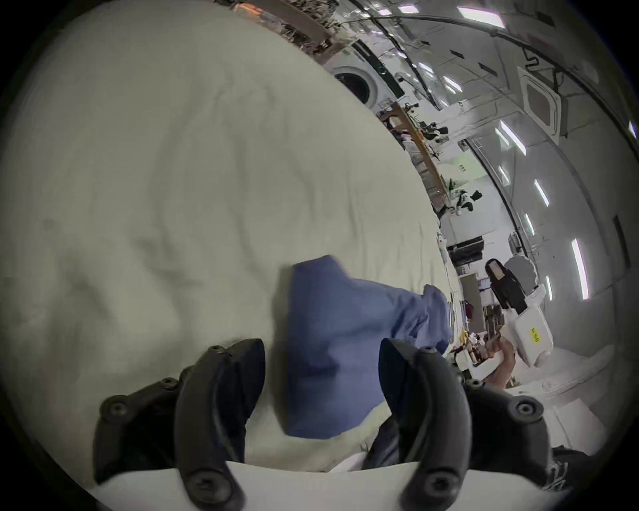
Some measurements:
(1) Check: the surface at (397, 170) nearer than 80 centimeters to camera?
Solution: yep
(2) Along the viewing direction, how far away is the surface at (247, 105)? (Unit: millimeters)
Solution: The depth is 156 millimeters.
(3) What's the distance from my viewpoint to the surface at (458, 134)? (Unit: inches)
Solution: Its depth is about 179 inches.
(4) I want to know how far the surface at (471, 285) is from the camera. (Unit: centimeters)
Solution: It's roughly 286 centimeters from the lens.
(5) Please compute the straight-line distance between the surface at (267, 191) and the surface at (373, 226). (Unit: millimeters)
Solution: I'd say 189 millimeters.
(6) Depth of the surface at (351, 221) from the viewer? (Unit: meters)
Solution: Around 0.24 meters.
